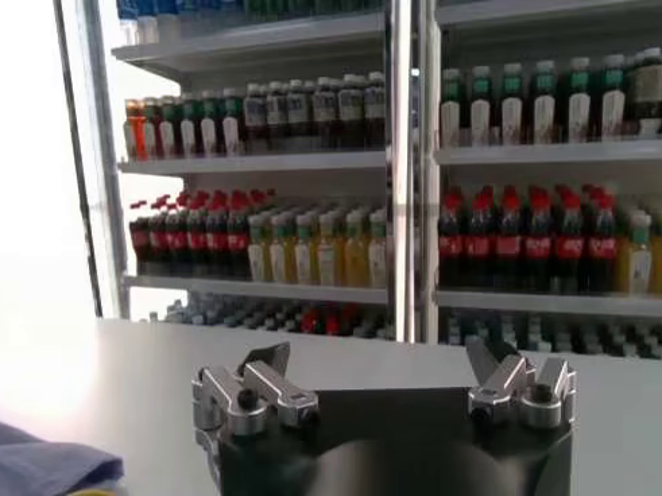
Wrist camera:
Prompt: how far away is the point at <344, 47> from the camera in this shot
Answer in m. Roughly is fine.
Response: Close to 1.29 m.

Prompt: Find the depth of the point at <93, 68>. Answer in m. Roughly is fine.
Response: Maybe 2.13 m.

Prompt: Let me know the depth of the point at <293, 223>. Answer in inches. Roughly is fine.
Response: It's about 51 in away.

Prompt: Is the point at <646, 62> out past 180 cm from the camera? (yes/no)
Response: no

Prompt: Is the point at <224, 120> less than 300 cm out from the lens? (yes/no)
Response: yes

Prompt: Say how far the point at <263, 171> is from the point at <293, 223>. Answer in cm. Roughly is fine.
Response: Just about 43 cm.

